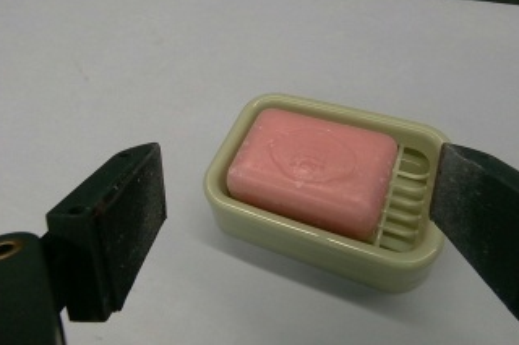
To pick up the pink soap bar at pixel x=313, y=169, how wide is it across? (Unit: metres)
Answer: 0.074 m.
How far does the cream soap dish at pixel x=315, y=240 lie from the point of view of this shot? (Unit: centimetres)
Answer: 16.5 cm.
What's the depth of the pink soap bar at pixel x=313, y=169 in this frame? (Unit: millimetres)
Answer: 170 mm.
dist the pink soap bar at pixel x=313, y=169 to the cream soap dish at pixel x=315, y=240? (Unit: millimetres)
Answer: 33 mm.
